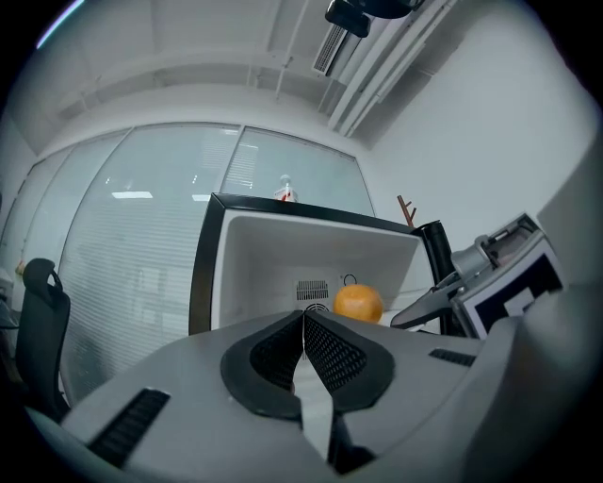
The distance from the camera to point x=346, y=181 is 1044 mm.
The camera is separated from point x=212, y=159 by 723 mm.
Relative to the camera, point x=234, y=278 sits at a depth of 166 mm.
For point x=335, y=171 versus point x=249, y=172, the deeper object is point x=335, y=171.
Relative to the camera, point x=365, y=251 sits at a depth of 282 mm.
A straight line from point x=335, y=171 to point x=234, y=278 would be 1125 mm long.
